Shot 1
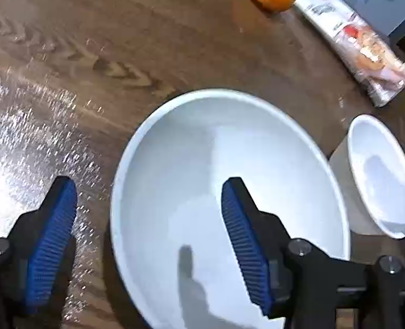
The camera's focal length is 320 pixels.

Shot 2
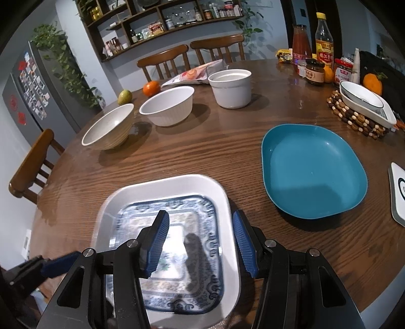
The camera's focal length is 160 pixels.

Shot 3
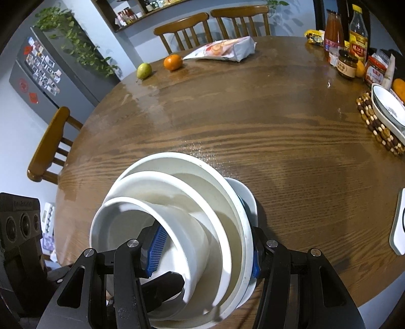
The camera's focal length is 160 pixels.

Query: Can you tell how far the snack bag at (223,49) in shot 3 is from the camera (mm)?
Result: 309
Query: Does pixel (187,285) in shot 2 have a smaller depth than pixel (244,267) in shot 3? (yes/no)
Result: No.
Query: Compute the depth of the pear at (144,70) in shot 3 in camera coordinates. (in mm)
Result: 432
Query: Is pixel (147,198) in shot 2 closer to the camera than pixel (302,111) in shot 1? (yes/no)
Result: Yes.
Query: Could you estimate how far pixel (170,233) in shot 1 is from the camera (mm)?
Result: 177
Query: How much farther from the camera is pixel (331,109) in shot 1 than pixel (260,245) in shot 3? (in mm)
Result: 260
